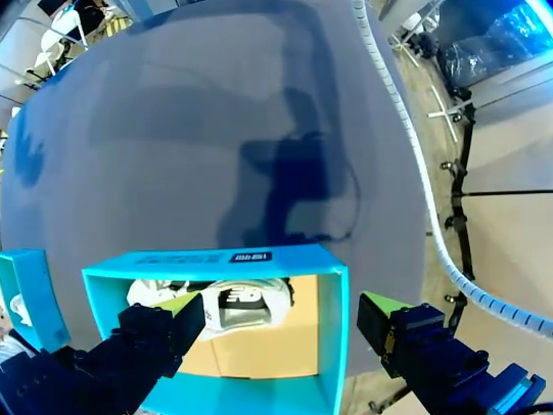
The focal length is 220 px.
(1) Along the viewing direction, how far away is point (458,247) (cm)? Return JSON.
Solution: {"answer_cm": 120.0}
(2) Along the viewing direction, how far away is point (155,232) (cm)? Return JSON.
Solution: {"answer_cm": 35.6}
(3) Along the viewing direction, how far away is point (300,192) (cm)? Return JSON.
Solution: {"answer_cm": 36.1}
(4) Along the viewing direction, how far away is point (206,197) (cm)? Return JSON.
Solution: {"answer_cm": 35.8}
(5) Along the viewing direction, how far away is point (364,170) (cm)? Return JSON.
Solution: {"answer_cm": 36.4}
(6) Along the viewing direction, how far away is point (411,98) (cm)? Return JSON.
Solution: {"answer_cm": 117.6}
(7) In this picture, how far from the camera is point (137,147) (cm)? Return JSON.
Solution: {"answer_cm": 35.5}
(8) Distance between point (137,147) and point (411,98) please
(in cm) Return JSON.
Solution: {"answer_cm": 162.0}
